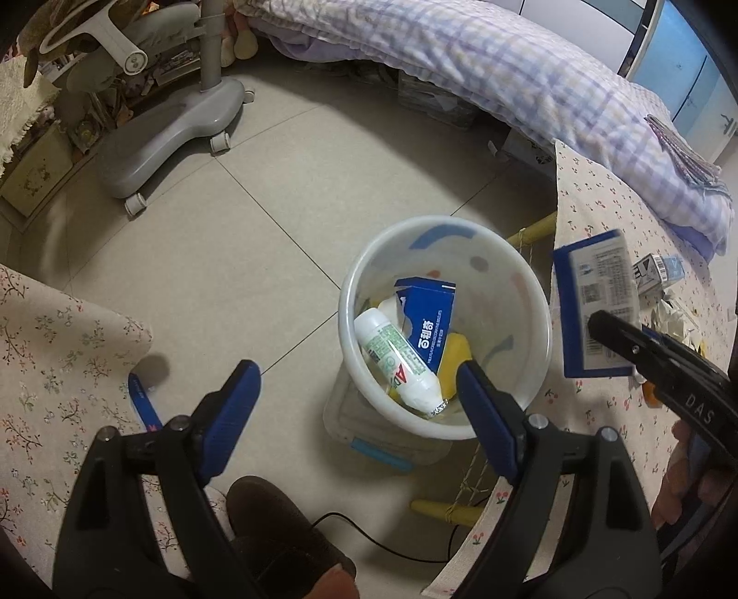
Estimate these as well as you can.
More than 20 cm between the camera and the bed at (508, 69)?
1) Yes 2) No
1
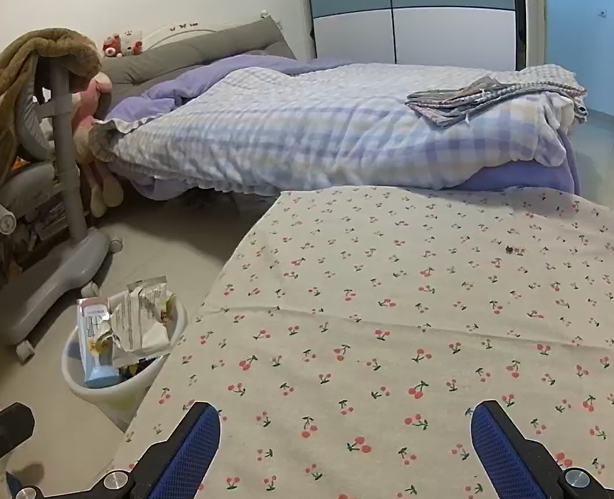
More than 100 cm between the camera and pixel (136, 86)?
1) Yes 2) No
1
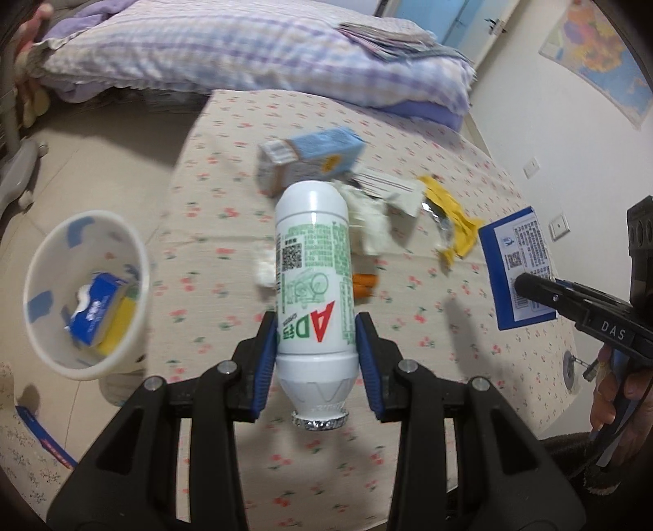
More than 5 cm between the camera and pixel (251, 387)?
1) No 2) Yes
2
